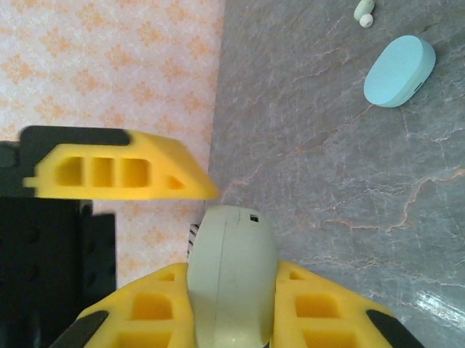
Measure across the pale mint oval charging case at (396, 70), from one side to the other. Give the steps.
Real size ≈ 4.3 cm
Edges: (378, 57), (418, 87)
Size in pixels = √((418 − 378)² + (87 − 57)²) = 50 px
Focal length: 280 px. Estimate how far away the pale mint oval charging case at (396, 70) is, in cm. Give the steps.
Distance from the camera = focal length × real size ÷ size in pixels = 280 × 4.3 ÷ 50 = 24.1 cm
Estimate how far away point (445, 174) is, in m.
0.218
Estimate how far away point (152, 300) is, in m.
0.069
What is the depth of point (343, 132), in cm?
31.3
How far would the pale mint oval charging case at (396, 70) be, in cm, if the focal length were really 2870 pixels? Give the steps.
Distance from the camera = focal length × real size ÷ size in pixels = 2870 × 4.3 ÷ 50 = 246.8 cm
